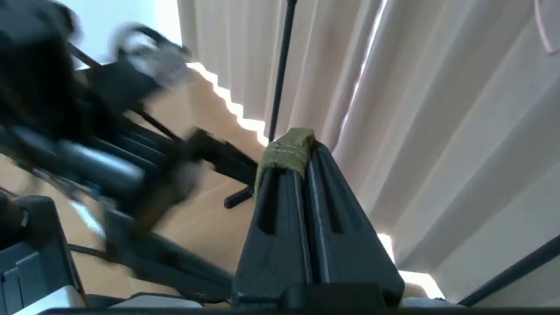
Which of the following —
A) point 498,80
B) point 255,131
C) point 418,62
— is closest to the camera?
point 498,80

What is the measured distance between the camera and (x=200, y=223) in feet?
3.63

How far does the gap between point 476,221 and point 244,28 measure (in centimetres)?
111.9

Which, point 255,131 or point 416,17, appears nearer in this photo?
point 416,17

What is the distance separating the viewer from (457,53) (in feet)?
2.06

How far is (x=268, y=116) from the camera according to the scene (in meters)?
1.40

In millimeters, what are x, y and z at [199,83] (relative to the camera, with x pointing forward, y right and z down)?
(1805, -509, -468)

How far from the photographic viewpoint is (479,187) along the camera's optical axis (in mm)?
693

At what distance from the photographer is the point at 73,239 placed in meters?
1.03

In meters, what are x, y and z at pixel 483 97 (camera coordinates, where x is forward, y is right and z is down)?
(0.657, 0.471, -0.138)

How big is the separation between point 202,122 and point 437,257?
1.24 meters

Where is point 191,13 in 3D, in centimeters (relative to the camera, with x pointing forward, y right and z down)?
(172.9, -54.3, -87.7)

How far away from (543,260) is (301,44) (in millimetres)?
900

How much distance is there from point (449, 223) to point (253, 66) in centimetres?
101.2

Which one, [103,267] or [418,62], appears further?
[103,267]

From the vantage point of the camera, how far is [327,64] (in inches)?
38.89

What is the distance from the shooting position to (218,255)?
1.02 meters

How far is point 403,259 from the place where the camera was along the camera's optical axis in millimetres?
986

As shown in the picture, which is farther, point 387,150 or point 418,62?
point 387,150

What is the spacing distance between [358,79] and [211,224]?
75.0cm

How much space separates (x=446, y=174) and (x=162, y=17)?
72.86 inches

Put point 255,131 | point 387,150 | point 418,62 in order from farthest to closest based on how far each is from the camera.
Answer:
point 255,131
point 387,150
point 418,62

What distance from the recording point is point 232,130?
4.993ft
